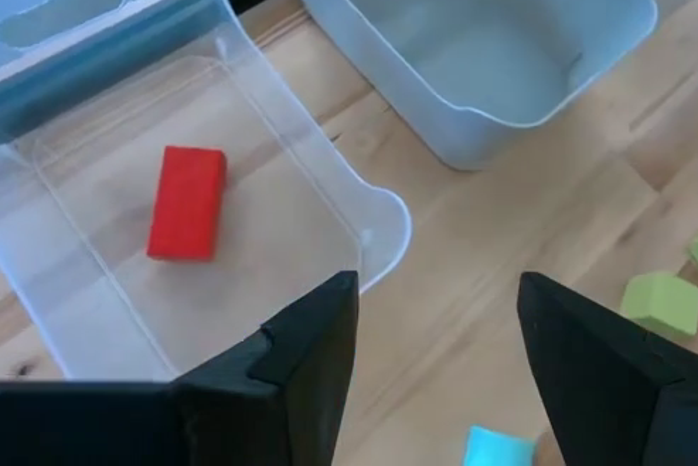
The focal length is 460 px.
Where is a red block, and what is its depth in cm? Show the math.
Location: (187, 203)
Opposite edges: (177, 261), (196, 148)
Apparent size = √((196 − 177)² + (261 − 148)²) = 115 px
True size ≈ 6.2 cm
Depth = focal length × true size ÷ apparent size = 460 × 6.2 ÷ 115 = 24.8 cm
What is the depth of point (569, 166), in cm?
31.6
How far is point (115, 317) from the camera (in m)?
0.24
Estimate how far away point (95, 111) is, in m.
0.27
